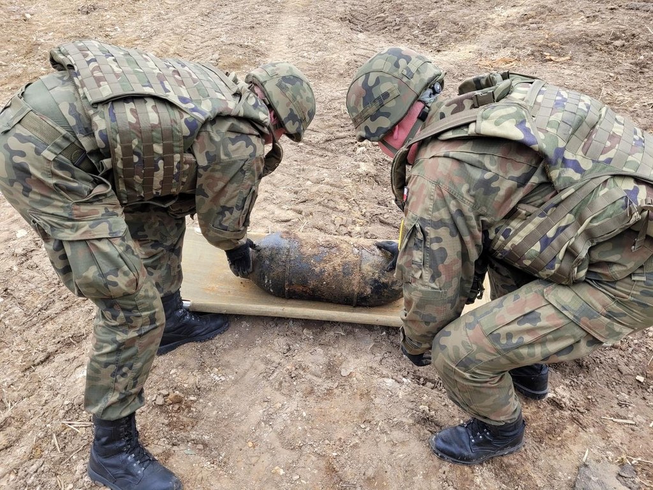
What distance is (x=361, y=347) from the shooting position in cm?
369

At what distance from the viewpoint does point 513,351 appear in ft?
7.68

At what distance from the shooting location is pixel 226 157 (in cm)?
266

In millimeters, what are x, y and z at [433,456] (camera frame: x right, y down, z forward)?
(662, 1302, 2949)

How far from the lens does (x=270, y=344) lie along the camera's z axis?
3.72 meters

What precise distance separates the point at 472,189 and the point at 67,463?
2.81 m

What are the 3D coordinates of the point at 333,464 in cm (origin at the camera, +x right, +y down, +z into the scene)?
(4, 134, 292)

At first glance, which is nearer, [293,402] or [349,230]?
[293,402]

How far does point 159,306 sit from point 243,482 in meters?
1.18

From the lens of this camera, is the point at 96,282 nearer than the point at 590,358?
Yes

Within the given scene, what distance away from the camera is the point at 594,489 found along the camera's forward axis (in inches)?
109

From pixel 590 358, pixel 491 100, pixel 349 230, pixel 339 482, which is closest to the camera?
pixel 491 100

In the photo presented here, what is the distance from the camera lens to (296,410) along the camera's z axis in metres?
3.23

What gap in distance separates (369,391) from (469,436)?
28.8 inches

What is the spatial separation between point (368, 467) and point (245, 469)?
2.46ft

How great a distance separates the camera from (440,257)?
7.48 ft

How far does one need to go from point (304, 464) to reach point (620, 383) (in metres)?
2.30

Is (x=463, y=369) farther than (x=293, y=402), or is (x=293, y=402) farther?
(x=293, y=402)

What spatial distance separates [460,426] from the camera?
9.72 ft

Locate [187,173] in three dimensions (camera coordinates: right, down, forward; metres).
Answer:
(-0.76, -0.39, 2.63)

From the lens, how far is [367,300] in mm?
3650

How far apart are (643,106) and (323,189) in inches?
177

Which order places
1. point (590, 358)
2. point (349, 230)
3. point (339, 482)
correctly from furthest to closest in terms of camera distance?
point (349, 230)
point (590, 358)
point (339, 482)
